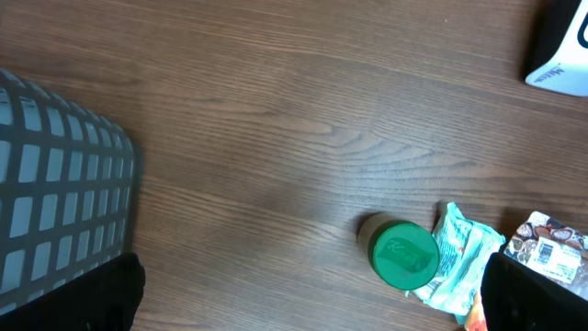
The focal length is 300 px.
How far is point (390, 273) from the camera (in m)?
0.291
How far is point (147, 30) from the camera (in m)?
0.397
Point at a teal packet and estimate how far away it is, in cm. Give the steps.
Position in the image: (469, 240)
Edges: (432, 307), (476, 222)
Apparent span = sqrt((476 - 432)^2 + (307 - 222)^2) = 96 px
Physical span ≈ 11.3 cm
Depth = focal length * physical span / apparent span = 300 * 11.3 / 96 = 35.3 cm
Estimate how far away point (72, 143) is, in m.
0.238
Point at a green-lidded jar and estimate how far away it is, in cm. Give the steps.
Position in the image: (399, 246)
Edges: (383, 279), (412, 223)
Apparent span = sqrt((412 - 383)^2 + (279 - 223)^2) = 63 px
Physical span ≈ 6.2 cm
Depth = focal length * physical span / apparent span = 300 * 6.2 / 63 = 29.5 cm
